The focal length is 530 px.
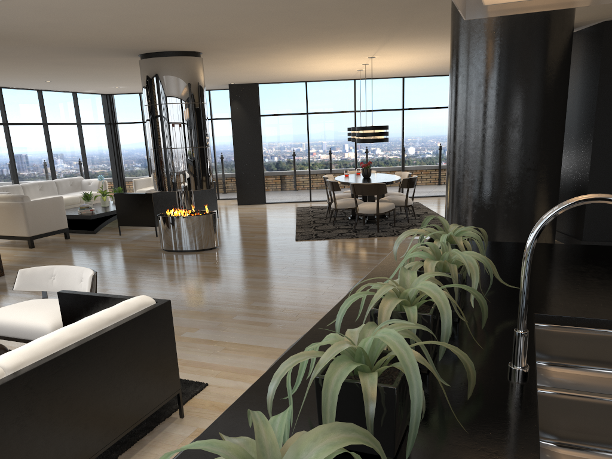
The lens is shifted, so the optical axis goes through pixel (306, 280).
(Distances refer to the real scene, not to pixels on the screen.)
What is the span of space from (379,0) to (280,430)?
16.1 ft

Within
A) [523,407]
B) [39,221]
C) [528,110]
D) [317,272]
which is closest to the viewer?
[523,407]

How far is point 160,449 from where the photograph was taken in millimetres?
2877

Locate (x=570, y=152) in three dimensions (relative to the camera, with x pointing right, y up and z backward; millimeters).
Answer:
(3538, 1712, -7058)

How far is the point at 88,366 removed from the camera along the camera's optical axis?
2446mm

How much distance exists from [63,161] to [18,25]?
24.6ft

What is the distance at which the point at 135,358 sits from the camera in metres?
2.75

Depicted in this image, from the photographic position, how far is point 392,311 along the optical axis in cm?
122

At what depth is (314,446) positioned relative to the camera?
0.63m

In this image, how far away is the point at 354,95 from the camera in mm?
12034

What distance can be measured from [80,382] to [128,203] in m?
7.20

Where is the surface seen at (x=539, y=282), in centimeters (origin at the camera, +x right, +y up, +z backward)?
(85, -1, -193)

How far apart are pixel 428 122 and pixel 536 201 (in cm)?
929

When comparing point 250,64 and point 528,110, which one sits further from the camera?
point 250,64

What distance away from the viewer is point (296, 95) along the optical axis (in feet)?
39.6

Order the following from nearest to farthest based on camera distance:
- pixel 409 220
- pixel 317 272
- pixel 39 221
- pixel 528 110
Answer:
pixel 528 110 → pixel 317 272 → pixel 39 221 → pixel 409 220

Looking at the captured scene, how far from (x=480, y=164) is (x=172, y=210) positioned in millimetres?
5347

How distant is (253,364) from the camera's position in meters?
3.89

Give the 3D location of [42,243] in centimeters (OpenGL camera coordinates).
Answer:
(-445, 62, -891)

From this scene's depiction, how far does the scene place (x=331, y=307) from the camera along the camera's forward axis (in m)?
5.07

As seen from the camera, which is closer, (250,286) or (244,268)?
(250,286)

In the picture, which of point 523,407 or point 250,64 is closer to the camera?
point 523,407

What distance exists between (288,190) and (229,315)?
8089 mm
